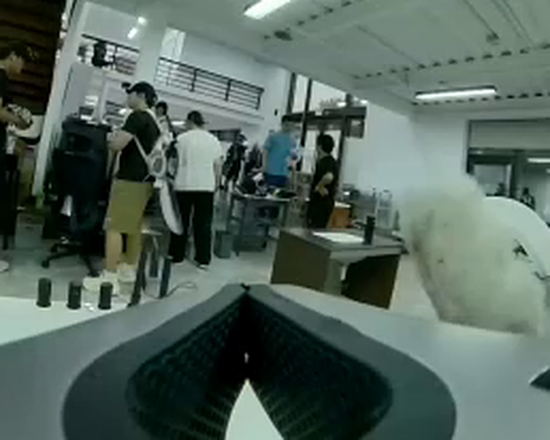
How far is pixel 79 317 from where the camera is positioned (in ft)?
3.120

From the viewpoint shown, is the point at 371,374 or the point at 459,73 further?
the point at 459,73

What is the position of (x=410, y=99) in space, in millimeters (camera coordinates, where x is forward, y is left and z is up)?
(4847, -2252, 1860)

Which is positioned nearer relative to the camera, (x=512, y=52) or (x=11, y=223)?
(x=11, y=223)

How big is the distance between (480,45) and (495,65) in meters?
0.525

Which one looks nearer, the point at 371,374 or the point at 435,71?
the point at 371,374

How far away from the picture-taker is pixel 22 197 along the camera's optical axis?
9.038 feet

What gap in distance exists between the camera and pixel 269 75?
5.214m

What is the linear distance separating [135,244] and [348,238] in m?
1.605

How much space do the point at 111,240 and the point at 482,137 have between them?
6.043 m

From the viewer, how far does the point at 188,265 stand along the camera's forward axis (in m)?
3.236

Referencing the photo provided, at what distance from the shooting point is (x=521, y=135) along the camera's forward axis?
4.830 m

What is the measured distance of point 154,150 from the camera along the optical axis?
2334 millimetres

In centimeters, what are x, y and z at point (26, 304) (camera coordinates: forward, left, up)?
(87.2, 75.8, -30.8)

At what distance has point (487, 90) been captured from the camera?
367.3 cm

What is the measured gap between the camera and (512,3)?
2154mm

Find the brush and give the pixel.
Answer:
(487, 257)

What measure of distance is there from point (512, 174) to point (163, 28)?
5.974 metres
